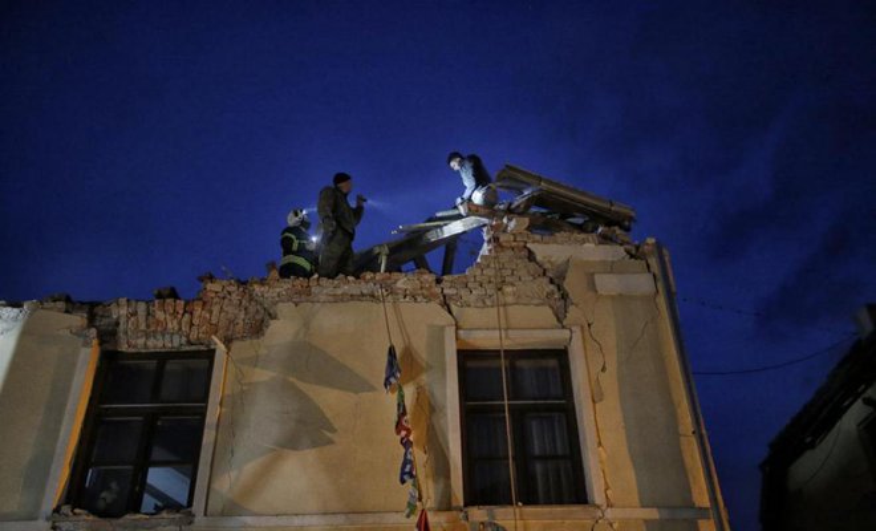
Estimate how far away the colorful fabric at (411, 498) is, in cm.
611.9
